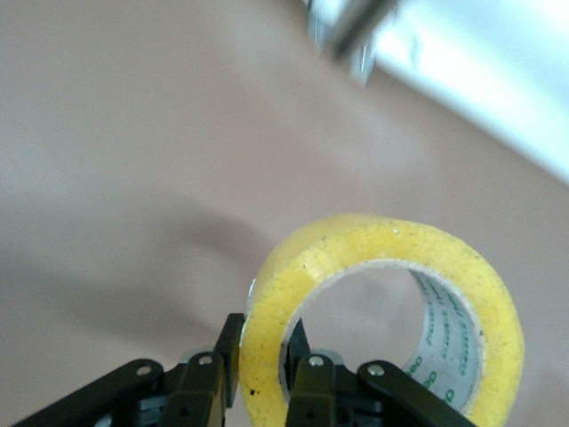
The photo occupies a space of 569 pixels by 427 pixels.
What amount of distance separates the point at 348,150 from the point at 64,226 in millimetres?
249

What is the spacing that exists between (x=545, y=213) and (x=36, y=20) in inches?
21.34

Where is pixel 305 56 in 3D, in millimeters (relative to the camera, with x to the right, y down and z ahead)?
(18, -157, 335)

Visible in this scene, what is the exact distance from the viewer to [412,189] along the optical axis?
350mm

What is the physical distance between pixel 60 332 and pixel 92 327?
0.020m

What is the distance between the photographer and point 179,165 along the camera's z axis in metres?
0.284

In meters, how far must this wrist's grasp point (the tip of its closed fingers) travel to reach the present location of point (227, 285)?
0.124

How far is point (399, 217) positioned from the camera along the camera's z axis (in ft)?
1.116

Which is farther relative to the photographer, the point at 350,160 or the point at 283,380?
the point at 350,160

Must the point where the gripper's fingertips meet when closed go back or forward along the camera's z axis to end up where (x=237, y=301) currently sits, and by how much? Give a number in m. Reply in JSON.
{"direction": "forward", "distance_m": 0.119}

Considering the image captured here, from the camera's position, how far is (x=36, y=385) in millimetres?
234

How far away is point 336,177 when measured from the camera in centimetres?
32.7

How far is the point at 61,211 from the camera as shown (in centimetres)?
25.3

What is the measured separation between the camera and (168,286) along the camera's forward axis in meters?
0.268

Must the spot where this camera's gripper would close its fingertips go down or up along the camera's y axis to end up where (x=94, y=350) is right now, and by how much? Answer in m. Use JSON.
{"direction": "down", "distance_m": 0.034}

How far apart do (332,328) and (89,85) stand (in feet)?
0.931

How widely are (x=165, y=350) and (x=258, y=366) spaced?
16.1cm

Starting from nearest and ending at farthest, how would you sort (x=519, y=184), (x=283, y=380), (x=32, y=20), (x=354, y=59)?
(x=283, y=380) < (x=32, y=20) < (x=354, y=59) < (x=519, y=184)

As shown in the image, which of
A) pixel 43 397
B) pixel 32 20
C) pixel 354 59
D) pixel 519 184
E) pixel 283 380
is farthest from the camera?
pixel 519 184

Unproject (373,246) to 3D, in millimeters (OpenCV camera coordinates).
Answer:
(33, 11, 132)

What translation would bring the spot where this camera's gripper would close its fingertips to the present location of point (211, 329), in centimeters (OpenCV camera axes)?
(-5.0, 2.7, 11.0)

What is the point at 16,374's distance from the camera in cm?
23.2

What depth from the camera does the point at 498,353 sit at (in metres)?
0.134

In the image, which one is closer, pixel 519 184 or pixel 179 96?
pixel 179 96

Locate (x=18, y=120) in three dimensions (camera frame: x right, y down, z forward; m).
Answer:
(-0.199, -0.071, 0.252)

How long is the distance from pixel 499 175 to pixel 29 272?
1.508ft

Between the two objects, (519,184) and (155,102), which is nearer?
(155,102)
